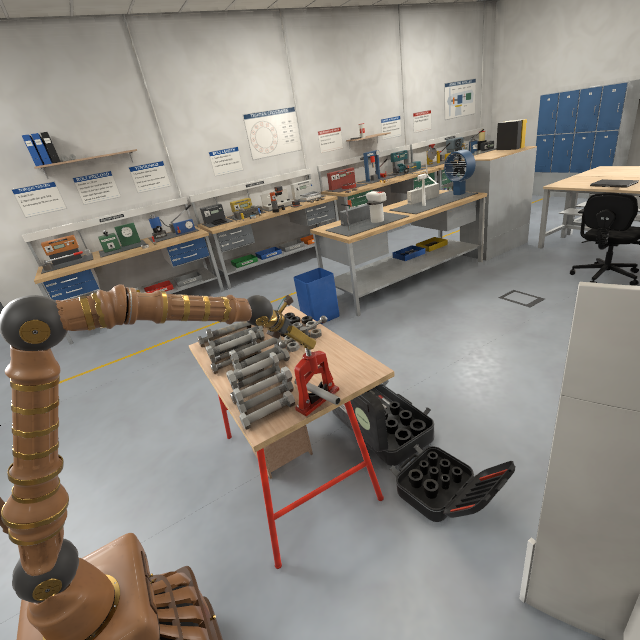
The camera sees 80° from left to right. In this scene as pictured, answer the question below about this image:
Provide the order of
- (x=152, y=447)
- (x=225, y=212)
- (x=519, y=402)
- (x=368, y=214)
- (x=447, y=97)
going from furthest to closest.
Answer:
(x=447, y=97) → (x=225, y=212) → (x=368, y=214) → (x=152, y=447) → (x=519, y=402)

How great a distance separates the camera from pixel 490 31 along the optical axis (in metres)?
7.22

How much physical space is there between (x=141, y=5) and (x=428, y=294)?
4561 mm

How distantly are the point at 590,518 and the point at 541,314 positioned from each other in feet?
8.84

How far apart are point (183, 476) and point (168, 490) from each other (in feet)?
0.39

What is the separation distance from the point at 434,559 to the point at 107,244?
15.974 ft

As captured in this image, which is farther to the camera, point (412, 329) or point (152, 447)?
point (412, 329)

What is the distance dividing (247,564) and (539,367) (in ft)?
7.89

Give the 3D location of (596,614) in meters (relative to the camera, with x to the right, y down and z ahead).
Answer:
(1.015, 1.081, 1.398)

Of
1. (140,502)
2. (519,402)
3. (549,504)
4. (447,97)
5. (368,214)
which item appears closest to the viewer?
(549,504)

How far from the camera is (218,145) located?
5.41m

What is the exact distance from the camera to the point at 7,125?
4227 millimetres

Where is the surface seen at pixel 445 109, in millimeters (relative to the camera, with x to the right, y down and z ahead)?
(2393, -4014, 7258)

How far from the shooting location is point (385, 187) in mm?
7134

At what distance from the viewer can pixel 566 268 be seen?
14.110ft

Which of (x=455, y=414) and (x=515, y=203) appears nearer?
(x=455, y=414)

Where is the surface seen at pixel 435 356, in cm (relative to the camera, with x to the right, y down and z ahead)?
(97.5, 30.8, 321.2)

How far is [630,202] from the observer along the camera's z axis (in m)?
3.36

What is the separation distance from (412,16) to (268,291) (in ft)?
17.33

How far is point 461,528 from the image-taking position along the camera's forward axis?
1898mm

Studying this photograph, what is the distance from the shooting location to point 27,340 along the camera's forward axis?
2.648ft

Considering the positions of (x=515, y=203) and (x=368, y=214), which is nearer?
(x=368, y=214)

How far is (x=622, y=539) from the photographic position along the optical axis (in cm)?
119.1
